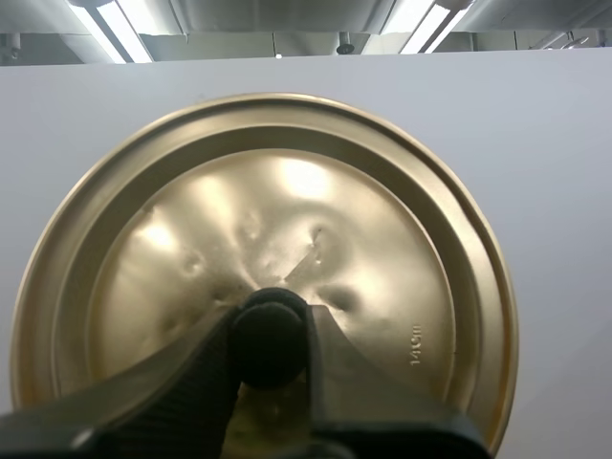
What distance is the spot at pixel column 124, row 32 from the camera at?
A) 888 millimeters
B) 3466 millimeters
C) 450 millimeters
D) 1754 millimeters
D)
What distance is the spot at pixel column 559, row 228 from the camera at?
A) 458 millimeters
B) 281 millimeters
A)
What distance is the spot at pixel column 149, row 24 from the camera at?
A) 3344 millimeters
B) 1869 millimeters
B)
